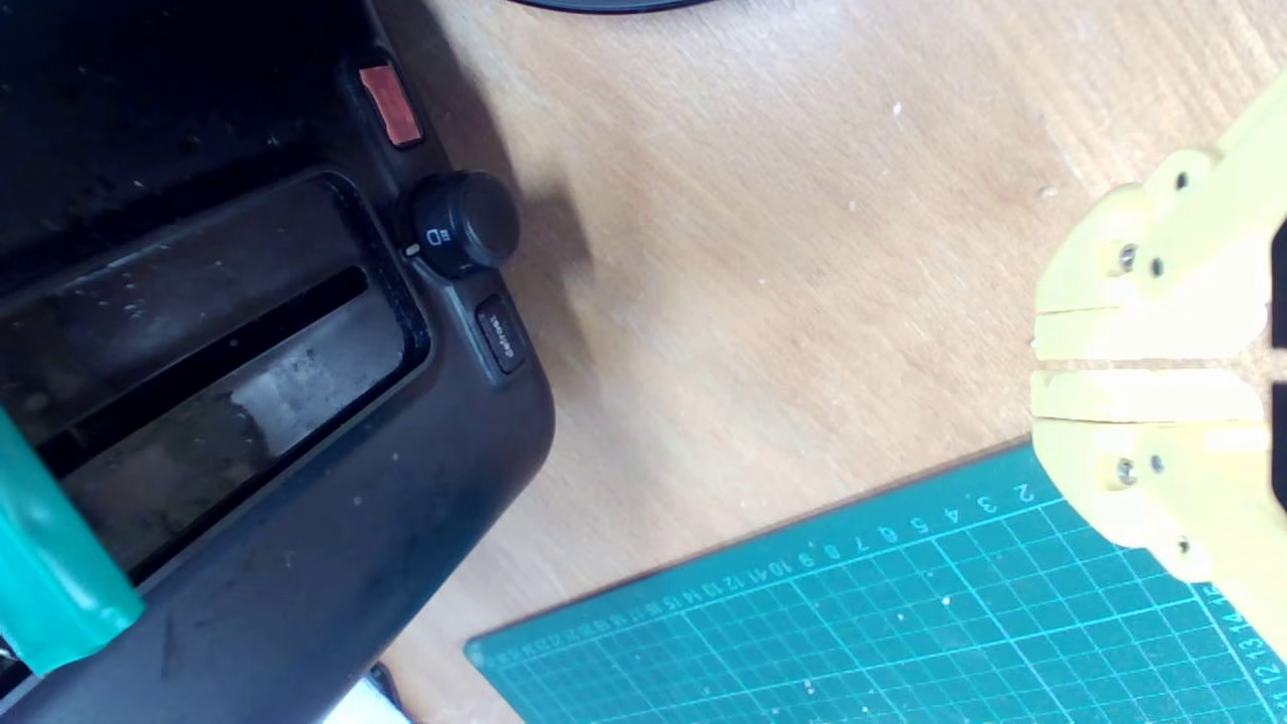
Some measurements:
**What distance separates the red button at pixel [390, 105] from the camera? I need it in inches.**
about 12.0 in

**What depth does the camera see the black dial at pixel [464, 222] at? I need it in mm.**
about 295 mm

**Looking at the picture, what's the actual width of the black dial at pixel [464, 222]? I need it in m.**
about 0.043 m

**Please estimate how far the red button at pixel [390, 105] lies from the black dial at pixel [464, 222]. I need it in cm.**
about 5.9 cm

